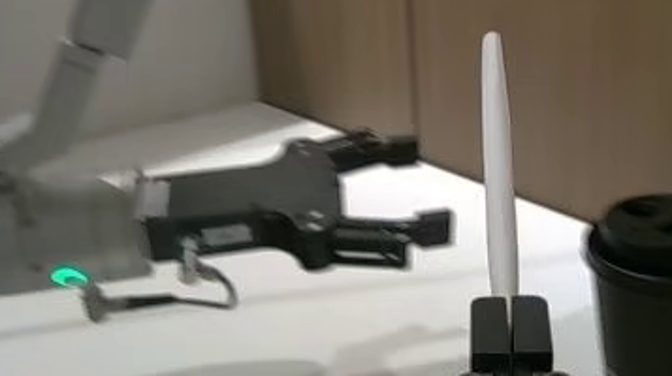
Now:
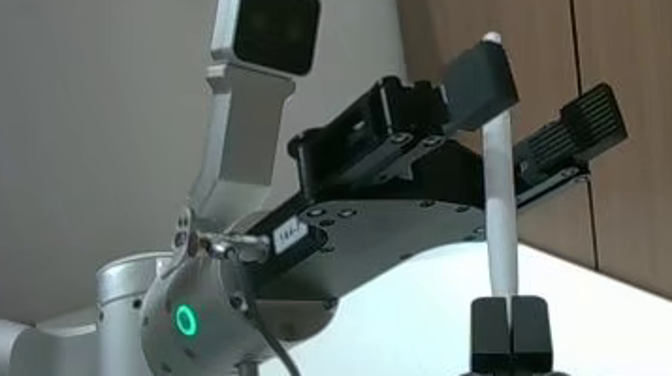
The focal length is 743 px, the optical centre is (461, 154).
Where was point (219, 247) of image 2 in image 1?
moved
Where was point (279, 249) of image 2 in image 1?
moved
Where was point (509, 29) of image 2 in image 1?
out of view
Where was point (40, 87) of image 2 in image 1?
out of view
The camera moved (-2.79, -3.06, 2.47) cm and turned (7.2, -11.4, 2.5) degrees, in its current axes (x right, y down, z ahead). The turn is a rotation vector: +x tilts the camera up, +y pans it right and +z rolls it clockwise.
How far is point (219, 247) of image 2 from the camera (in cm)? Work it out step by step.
Same point in image 1: it moved, so can't triangulate
Estimated depth: about 28.9 cm
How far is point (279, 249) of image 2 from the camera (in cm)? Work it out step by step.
Same point in image 1: it moved, so can't triangulate
Estimated depth: about 28.1 cm
